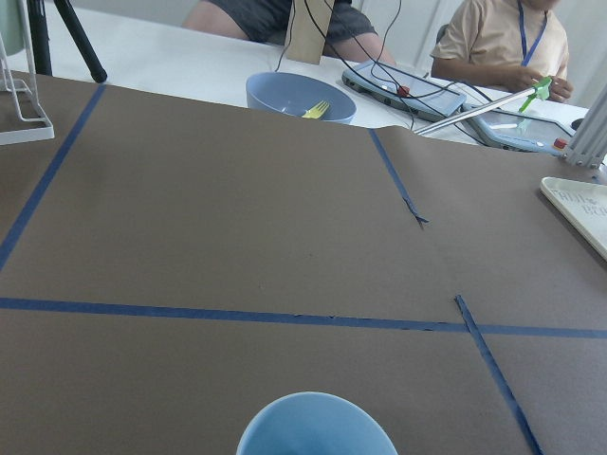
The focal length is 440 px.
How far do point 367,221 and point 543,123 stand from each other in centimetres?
93.4

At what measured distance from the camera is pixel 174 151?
527mm

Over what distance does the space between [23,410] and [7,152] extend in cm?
30.2

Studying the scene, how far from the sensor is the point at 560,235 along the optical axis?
1.886 feet

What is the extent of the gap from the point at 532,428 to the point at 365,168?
0.367 metres

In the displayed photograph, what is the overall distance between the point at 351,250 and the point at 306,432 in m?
0.251

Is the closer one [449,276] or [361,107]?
[449,276]

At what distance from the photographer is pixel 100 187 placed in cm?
44.4

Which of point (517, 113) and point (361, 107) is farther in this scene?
point (517, 113)

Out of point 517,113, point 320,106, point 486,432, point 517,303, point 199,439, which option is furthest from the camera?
point 517,113

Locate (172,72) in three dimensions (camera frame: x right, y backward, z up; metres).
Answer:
(-0.287, -0.961, 0.344)

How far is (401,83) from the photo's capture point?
1146mm

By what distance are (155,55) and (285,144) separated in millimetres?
589

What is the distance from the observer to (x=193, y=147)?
1.786 feet

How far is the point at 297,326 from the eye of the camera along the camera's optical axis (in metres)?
0.361

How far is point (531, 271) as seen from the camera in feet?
1.630

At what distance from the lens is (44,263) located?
0.354 m

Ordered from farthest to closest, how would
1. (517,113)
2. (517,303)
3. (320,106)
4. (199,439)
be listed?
1. (517,113)
2. (320,106)
3. (517,303)
4. (199,439)

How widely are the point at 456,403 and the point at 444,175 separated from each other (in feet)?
1.232

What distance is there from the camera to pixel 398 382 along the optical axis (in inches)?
13.38

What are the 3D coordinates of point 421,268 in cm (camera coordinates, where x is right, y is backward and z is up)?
(12.2, -45.7, -4.0)

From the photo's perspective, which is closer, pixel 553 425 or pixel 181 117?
pixel 553 425

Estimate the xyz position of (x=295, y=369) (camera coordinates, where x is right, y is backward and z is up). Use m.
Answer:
(-0.006, -0.329, -0.104)
